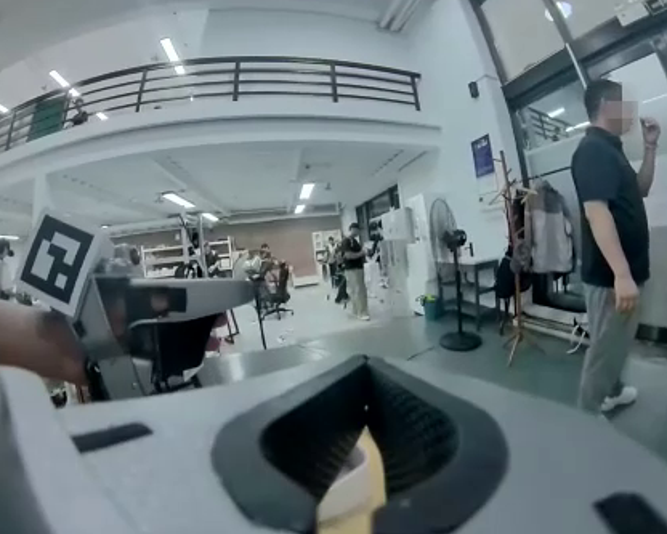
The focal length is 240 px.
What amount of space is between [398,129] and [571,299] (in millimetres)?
2917

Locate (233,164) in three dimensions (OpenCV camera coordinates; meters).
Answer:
(-1.635, -1.597, 3.597)

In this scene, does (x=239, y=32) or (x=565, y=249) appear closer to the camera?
(x=565, y=249)

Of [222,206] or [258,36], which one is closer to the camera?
[258,36]

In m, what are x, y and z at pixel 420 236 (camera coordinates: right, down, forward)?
(1.208, -0.415, 3.202)

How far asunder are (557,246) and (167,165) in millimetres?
4750

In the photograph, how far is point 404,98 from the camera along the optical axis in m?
3.00

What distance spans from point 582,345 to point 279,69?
175.39 inches

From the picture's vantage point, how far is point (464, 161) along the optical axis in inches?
100.18

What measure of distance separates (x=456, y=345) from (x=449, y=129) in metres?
2.68

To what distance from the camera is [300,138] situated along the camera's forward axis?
2.52 m

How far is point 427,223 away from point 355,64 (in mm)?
2500

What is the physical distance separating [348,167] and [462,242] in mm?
3034

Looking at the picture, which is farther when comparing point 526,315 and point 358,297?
point 358,297

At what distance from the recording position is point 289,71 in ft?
8.51

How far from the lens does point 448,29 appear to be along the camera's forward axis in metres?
2.13

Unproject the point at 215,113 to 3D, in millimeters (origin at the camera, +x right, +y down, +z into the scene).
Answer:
(-1320, -1611, 2232)

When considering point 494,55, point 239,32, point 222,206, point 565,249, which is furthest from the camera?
point 222,206

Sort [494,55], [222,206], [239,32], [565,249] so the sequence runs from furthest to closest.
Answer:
[222,206] > [239,32] > [494,55] > [565,249]

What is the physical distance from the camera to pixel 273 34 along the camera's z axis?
2574mm

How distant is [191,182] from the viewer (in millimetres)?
3868

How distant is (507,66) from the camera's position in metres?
1.82

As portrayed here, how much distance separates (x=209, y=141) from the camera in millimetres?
2315
